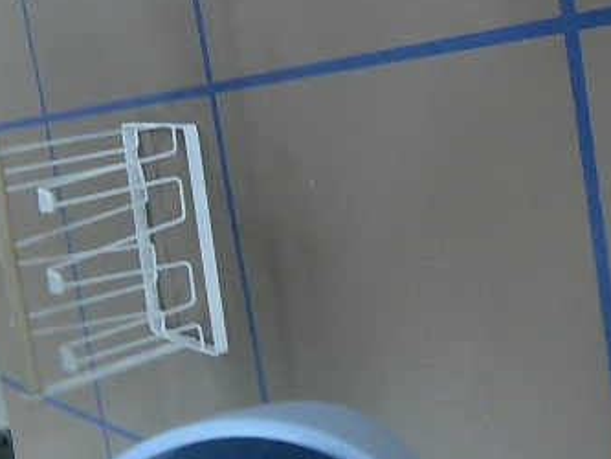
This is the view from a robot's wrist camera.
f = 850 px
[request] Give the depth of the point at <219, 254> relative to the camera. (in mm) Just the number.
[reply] 844
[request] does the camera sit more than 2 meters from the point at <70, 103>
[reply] no
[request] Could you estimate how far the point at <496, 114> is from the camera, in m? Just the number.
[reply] 0.532
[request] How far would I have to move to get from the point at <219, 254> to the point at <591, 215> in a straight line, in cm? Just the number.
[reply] 43.5
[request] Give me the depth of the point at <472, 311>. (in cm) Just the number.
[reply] 58.9
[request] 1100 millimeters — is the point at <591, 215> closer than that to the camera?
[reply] yes
